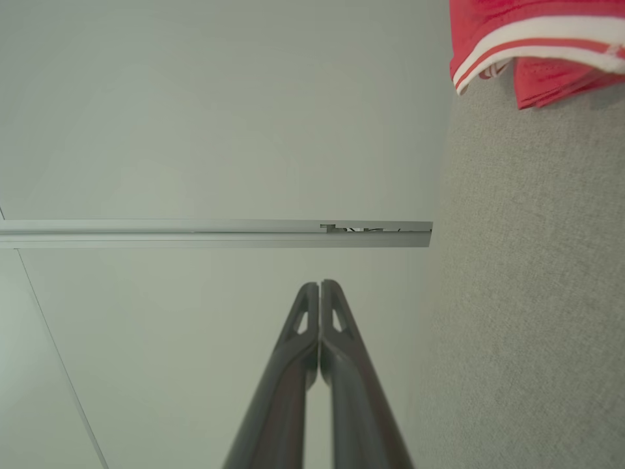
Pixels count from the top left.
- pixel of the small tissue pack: not in this picture
- the spot at (116, 303) camera range (mm): 861
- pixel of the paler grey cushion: paler grey cushion not found
- 3D dist the spot at (83, 156) to the spot at (536, 73) (mm): 852
